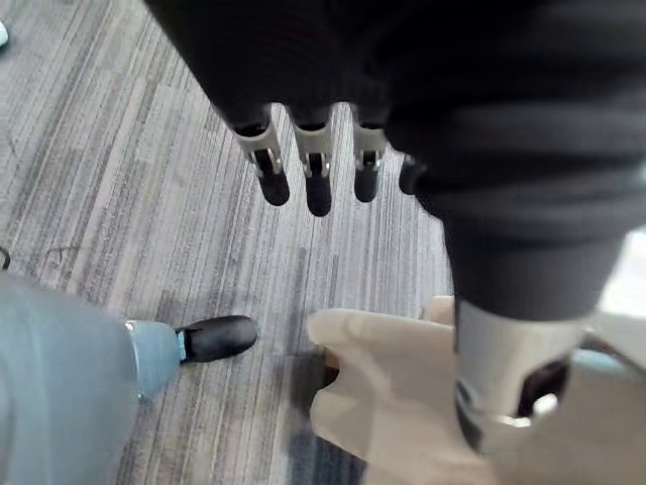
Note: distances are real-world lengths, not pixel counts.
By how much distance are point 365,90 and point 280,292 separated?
1.741 ft

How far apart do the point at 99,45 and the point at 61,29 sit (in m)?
0.077

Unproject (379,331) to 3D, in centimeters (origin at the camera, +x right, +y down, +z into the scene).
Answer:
(5.6, 9.5, 36.1)

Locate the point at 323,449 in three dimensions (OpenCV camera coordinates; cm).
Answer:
(-1.5, 34.7, 53.8)

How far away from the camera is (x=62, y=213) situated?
1.668ft

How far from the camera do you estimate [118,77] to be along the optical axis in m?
0.591

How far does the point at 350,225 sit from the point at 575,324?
590mm

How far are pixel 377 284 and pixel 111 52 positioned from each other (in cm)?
70.3

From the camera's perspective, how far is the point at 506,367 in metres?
0.073

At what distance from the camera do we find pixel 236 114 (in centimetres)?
9.5

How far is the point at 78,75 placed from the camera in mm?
572

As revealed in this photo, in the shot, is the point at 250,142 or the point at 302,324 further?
the point at 302,324

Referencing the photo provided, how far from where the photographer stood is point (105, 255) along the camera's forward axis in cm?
51.1

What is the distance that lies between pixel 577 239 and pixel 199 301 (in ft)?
1.847

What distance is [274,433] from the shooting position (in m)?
0.524

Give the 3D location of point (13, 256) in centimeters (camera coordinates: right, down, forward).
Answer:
(-50.0, 0.7, 47.5)

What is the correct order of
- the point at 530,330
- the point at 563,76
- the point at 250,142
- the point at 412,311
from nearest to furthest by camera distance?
1. the point at 563,76
2. the point at 530,330
3. the point at 250,142
4. the point at 412,311

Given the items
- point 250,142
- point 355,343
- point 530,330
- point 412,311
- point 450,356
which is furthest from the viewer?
point 412,311

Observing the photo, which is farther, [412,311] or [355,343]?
[412,311]

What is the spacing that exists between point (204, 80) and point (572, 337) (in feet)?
0.350

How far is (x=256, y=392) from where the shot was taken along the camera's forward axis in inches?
20.89

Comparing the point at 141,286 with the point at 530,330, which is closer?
the point at 530,330

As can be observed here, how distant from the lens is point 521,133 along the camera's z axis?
0.047 meters
